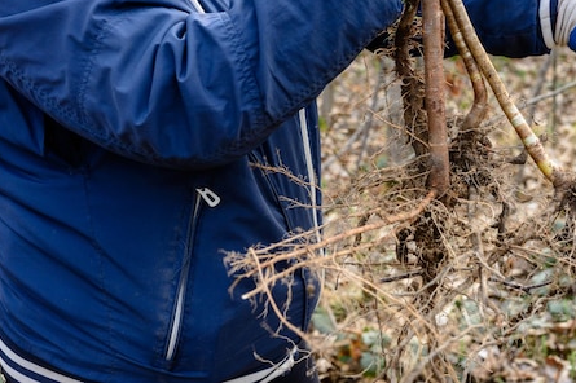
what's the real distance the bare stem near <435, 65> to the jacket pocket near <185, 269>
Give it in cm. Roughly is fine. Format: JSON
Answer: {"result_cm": 32}
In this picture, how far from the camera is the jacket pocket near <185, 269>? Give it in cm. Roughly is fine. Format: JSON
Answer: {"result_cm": 106}
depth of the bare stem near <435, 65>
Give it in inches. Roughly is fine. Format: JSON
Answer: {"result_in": 45}
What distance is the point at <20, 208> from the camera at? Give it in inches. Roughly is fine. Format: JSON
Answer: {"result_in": 42}
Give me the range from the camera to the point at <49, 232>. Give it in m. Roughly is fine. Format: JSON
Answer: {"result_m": 1.06}
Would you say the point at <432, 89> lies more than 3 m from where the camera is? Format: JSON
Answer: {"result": false}
